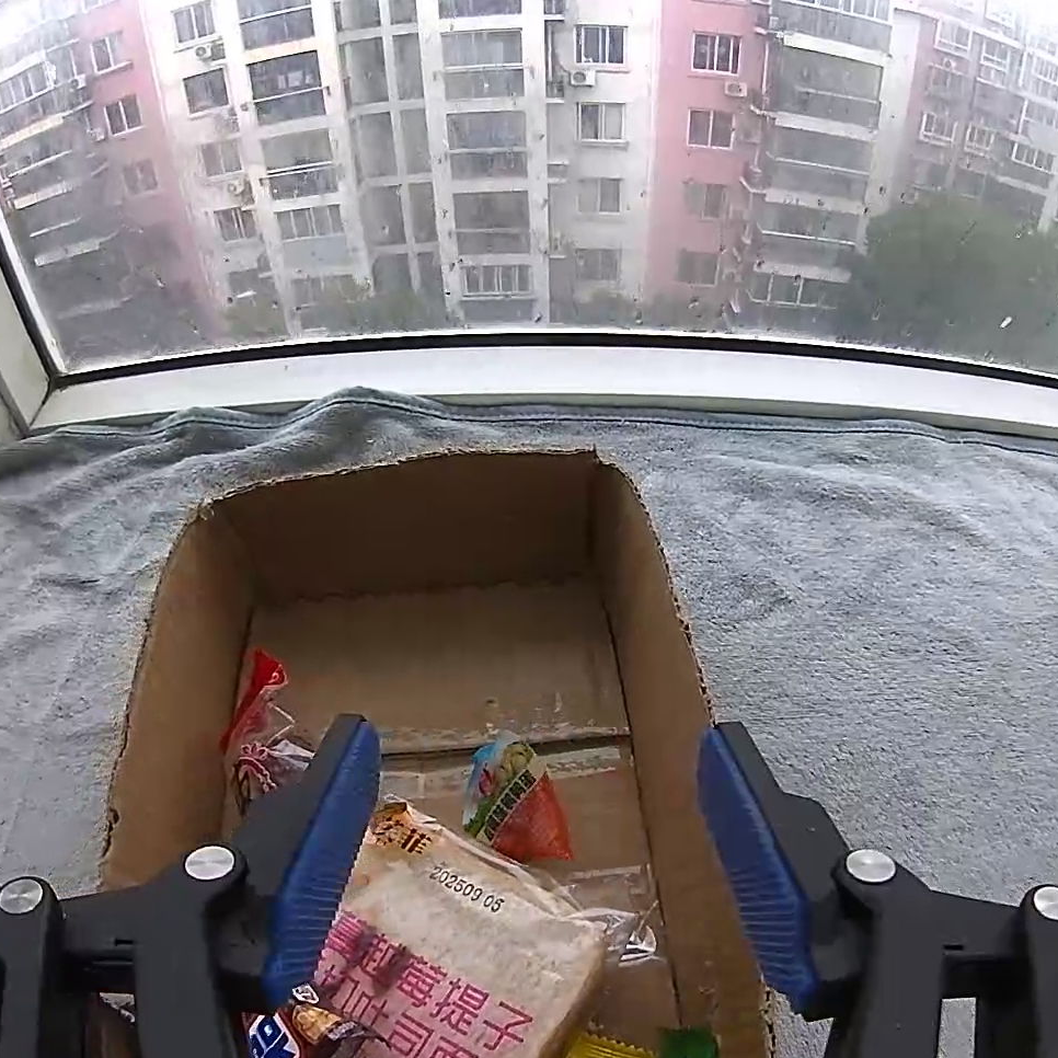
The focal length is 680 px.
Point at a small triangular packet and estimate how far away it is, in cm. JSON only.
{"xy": [519, 801], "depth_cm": 19.6}
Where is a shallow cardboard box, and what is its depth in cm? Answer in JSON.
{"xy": [656, 571], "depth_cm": 21.3}
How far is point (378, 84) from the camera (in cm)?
26.2
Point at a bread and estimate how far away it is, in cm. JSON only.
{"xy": [453, 1009], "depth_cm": 13.8}
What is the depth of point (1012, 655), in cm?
24.9
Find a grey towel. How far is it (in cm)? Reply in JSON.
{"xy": [1023, 636], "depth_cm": 25.5}
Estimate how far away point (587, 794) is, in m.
0.22
